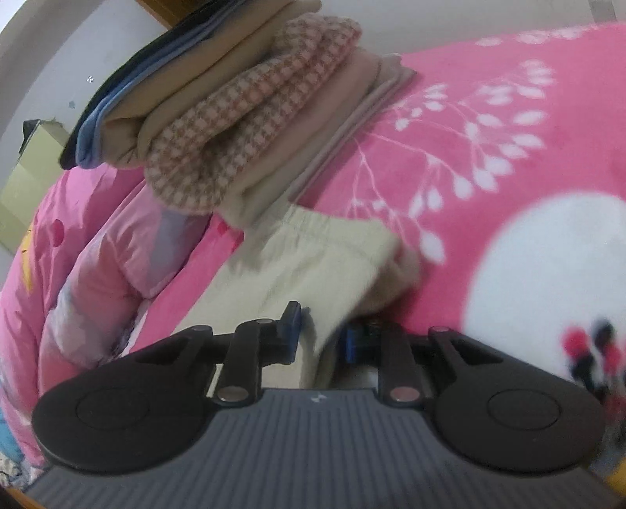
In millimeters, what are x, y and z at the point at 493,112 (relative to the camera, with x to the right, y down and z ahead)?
(115, -88, 153)

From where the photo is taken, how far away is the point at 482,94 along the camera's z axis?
0.555 ft

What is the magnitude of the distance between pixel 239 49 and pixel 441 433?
0.26 metres

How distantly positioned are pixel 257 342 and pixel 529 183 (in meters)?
0.14

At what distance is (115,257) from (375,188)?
1.269 ft

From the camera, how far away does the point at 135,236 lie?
0.37m

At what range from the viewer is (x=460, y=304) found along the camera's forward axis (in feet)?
0.35

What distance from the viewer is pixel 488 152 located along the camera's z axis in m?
0.14

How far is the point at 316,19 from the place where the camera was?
0.20 meters

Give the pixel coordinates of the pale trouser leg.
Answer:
(313,254)

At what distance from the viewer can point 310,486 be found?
0.112 feet

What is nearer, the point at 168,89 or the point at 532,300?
the point at 532,300

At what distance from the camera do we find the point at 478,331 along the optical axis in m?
0.10

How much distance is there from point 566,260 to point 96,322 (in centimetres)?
57.8

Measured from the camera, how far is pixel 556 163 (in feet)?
0.34

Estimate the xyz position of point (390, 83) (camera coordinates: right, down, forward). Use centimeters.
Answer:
(6.9, -15.4, 24.3)

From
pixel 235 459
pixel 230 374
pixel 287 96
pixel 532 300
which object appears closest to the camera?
pixel 235 459

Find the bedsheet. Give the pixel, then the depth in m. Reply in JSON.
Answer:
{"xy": [488, 137], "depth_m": 0.145}

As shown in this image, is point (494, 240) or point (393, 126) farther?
point (393, 126)
